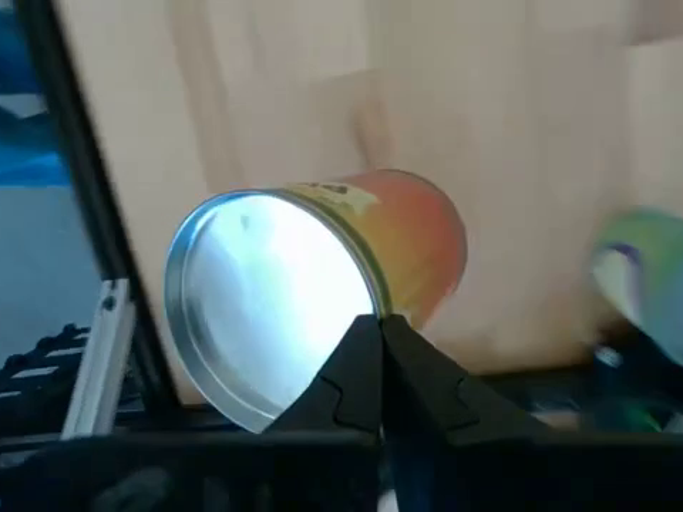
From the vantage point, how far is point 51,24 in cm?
28.7

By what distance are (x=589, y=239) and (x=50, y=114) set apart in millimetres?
350

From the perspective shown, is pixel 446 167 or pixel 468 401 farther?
pixel 446 167

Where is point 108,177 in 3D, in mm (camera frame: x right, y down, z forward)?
(-158, -54, 311)

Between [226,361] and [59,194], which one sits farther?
[59,194]

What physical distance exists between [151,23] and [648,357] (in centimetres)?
36.0

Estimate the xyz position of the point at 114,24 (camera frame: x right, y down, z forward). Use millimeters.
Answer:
(-141, -143, 282)

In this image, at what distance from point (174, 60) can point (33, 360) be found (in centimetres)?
35.4

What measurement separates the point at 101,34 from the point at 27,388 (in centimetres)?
30.0

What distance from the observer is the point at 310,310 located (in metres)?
0.13

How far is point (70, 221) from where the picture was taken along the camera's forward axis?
1.14 meters

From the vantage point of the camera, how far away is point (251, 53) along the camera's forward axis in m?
0.28

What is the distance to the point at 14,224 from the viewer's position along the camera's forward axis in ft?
3.81

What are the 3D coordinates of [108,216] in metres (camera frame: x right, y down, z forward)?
(-0.162, -0.027, 0.318)

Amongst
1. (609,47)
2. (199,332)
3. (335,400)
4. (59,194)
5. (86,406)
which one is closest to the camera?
(335,400)

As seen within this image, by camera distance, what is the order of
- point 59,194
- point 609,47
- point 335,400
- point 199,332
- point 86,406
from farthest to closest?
point 59,194 → point 86,406 → point 609,47 → point 199,332 → point 335,400

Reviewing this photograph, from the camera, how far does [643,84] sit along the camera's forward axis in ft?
0.82

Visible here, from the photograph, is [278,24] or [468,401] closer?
[468,401]

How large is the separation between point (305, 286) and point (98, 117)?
0.25m

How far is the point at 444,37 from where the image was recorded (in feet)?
0.85

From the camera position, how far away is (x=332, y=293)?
0.13 meters

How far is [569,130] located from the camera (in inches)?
10.34

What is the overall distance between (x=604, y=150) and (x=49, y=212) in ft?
4.07
